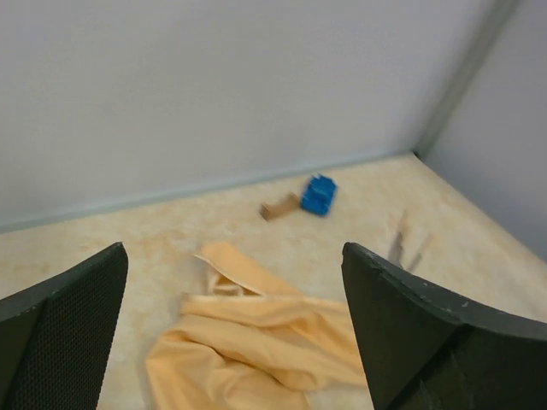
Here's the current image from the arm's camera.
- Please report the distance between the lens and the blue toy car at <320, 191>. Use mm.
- 705 mm
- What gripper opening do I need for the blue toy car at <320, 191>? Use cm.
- 5.4 cm
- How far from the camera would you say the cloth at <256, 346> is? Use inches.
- 17.2 in
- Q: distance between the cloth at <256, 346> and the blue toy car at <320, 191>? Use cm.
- 35.8 cm
